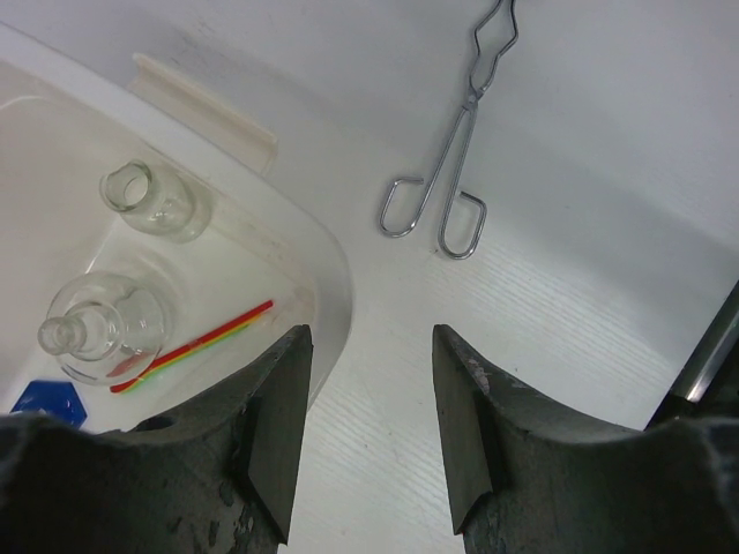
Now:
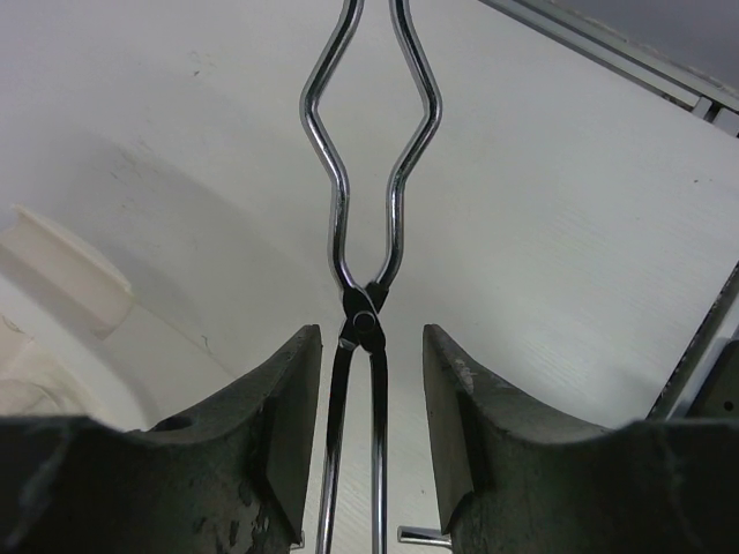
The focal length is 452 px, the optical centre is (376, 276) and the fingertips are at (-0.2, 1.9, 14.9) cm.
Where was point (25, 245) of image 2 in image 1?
[155, 100]
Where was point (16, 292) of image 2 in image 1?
[188, 132]
